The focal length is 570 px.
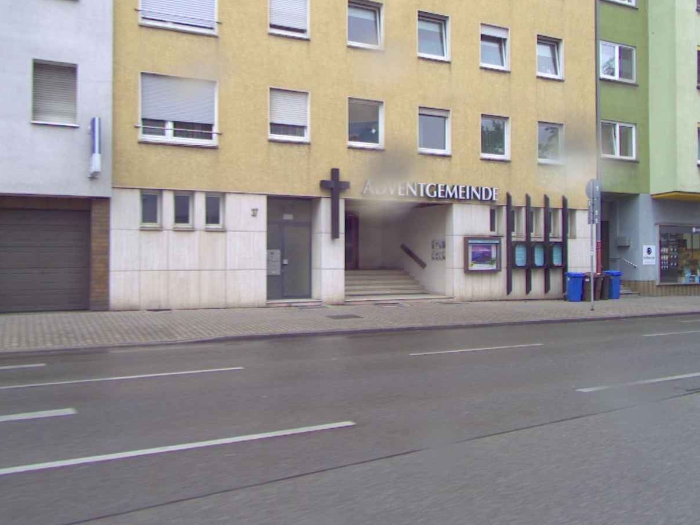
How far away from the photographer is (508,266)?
66.1ft

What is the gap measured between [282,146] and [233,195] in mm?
1994

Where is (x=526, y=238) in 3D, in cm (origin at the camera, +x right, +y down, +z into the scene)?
(590, -82, 2029)

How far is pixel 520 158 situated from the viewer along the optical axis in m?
20.4

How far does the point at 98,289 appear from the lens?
538 inches

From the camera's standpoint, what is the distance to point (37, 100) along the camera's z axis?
12.9 meters

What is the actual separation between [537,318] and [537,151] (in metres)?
10.7

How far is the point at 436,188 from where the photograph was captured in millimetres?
18403

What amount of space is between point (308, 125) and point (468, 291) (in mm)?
7490

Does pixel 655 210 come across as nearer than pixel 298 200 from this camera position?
No

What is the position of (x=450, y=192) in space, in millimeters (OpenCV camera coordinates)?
(3187, -2175, 18955)

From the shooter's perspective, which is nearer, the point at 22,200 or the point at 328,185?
the point at 22,200

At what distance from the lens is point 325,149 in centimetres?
1662

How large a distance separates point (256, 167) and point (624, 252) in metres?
15.6

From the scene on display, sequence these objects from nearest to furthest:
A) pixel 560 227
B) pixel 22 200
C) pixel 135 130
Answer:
pixel 22 200 → pixel 135 130 → pixel 560 227

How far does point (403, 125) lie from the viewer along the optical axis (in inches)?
708

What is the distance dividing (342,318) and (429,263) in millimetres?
7692

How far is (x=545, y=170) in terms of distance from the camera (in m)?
21.0

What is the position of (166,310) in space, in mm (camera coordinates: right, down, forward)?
(-4406, 1110, 13430)

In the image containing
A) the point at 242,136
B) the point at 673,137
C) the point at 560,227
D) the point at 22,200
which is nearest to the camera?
the point at 22,200

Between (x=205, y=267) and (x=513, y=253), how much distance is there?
10.7 metres

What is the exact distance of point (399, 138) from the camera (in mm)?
17958
